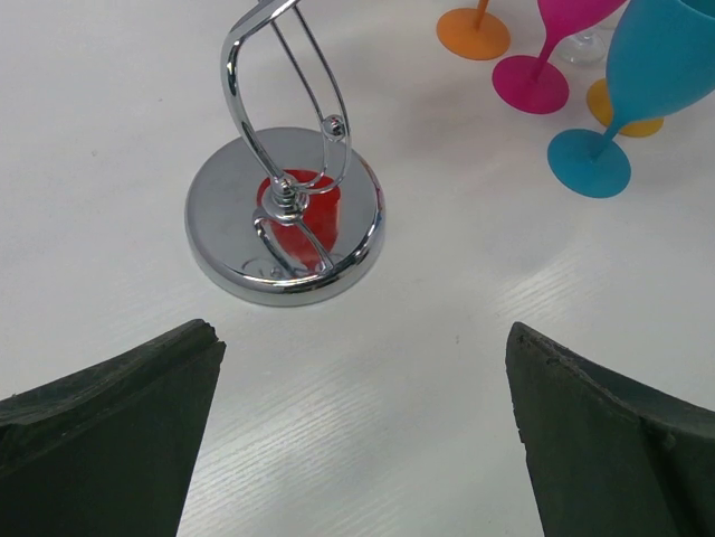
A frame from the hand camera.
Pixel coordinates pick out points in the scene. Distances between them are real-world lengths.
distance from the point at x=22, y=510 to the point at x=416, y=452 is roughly 10.1 in
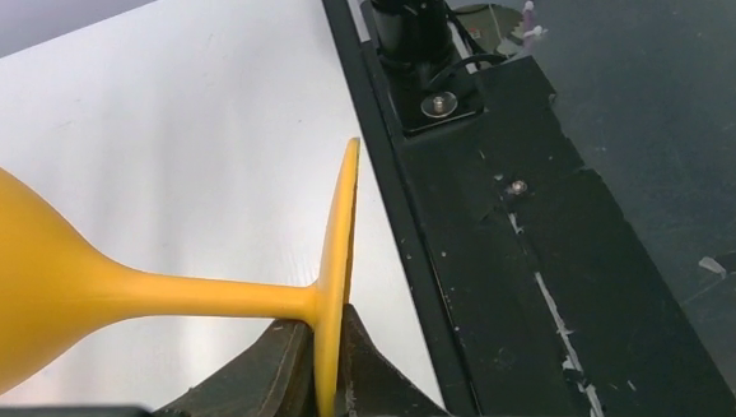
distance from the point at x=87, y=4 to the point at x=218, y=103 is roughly 11.9 in
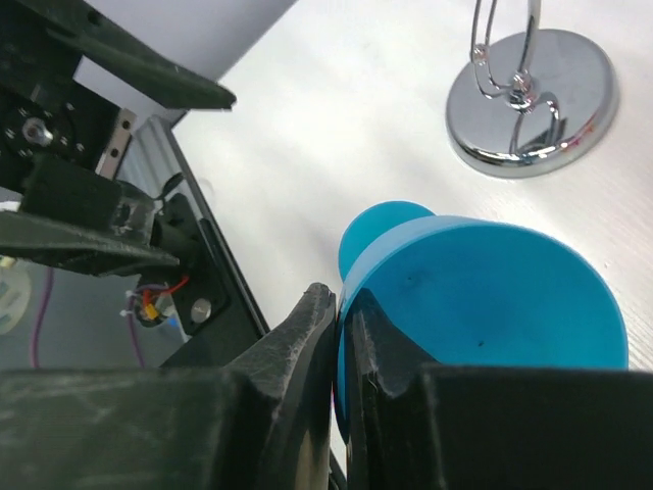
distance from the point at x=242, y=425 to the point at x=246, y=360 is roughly 1.7 in
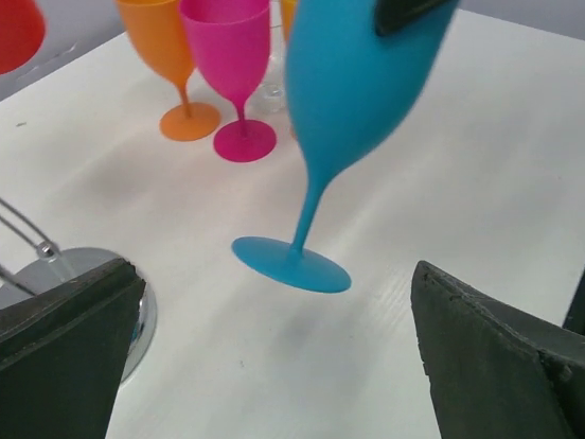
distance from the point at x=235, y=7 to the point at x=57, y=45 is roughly 14.3 in
